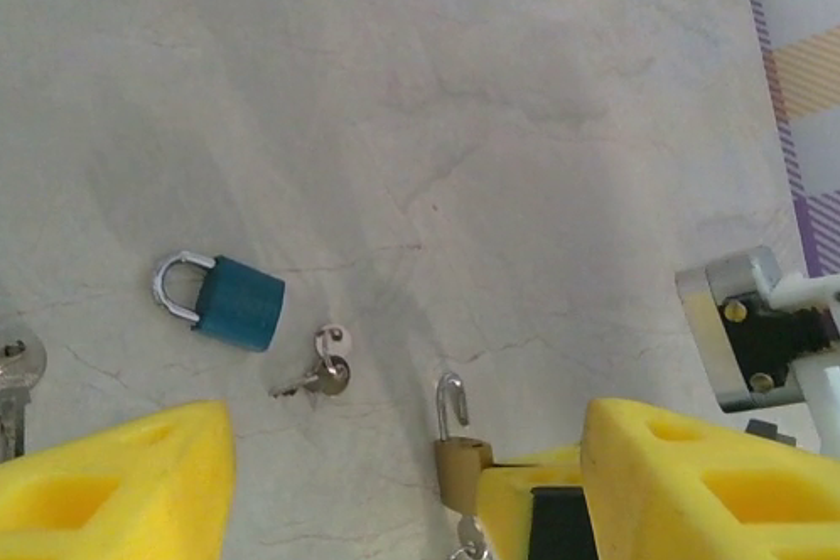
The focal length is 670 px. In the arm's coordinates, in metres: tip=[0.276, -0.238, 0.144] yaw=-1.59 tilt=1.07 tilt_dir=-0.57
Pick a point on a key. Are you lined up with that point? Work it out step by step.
Key: pixel (323, 382)
Spot straight below the gripper: (84, 449)
Error right in the image ≈ 0.075 m
Error up in the image ≈ 0.023 m
Image right, in the arm's axes = (cos(yaw), sin(yaw)) = (cos(-1.59), sin(-1.59)) = (-0.019, -1.000)
Image up, in the arm's axes = (-sin(yaw), cos(yaw)) = (1.000, -0.019)
Move = error right * image right + error up * image up = 0.075 * (-0.019, -1.000) + 0.023 * (1.000, -0.019) = (0.022, -0.075) m
Goal = tip + move = (0.276, -0.238) + (0.022, -0.075) = (0.298, -0.313) m
Length of the move = sqrt(0.022^2 + (-0.075)^2) = 0.078 m
Lined up (within 0.02 m)? 0.078 >= 0.02, so no
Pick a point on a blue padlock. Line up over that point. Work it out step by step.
Blue padlock: pixel (240, 301)
Spot straight below the gripper: (84, 449)
Error right in the image ≈ 0.035 m
Error up in the image ≈ 0.044 m
Image right, in the arm's axes = (cos(yaw), sin(yaw)) = (cos(-1.59), sin(-1.59)) = (-0.019, -1.000)
Image up, in the arm's axes = (-sin(yaw), cos(yaw)) = (1.000, -0.019)
Move = error right * image right + error up * image up = 0.035 * (-0.019, -1.000) + 0.044 * (1.000, -0.019) = (0.043, -0.036) m
Goal = tip + move = (0.276, -0.238) + (0.043, -0.036) = (0.319, -0.274) m
Length of the move = sqrt(0.043^2 + (-0.036)^2) = 0.056 m
Lined up already (within 0.02 m)? 0.056 >= 0.02, so no
